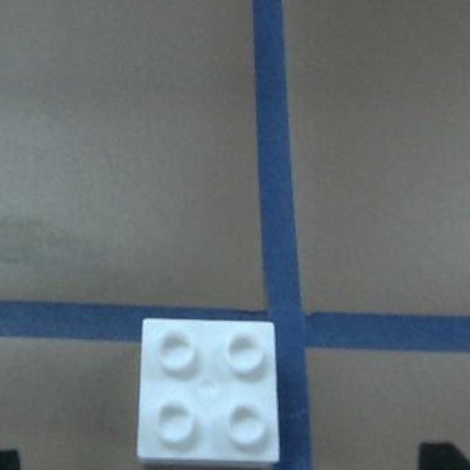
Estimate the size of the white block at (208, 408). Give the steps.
Real size ≈ 3.2 cm
Endpoints: (208, 321), (208, 463)
Size in the image = 463 - 321 = 142 px
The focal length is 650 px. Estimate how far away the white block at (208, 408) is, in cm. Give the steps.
Distance from the camera = focal length * real size / size in the image = 650 * 3.2 / 142 = 14.6 cm
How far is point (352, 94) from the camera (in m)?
0.21
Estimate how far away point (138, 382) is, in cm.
17.1
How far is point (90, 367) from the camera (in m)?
0.17
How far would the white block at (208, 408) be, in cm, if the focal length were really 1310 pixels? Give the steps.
Distance from the camera = focal length * real size / size in the image = 1310 * 3.2 / 142 = 29.5 cm
